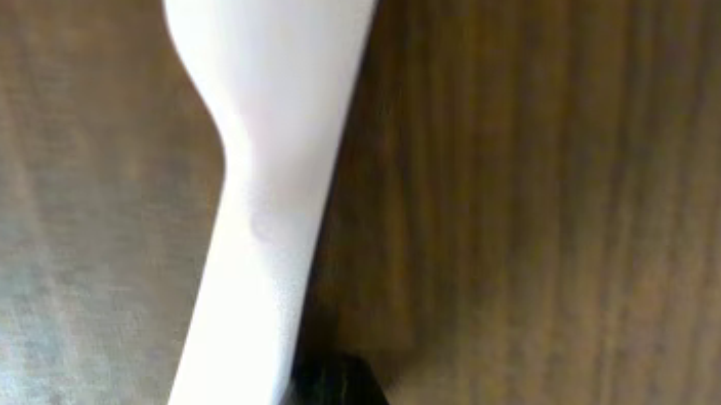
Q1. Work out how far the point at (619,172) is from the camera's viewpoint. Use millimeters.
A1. 92 mm

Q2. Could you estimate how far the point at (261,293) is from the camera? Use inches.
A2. 3.5 in

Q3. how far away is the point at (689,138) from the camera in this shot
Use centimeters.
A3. 9.2 cm

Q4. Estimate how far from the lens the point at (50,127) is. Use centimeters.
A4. 7.6 cm

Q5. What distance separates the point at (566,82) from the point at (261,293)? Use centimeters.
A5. 4.8 cm

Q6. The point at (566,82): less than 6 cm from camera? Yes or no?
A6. no

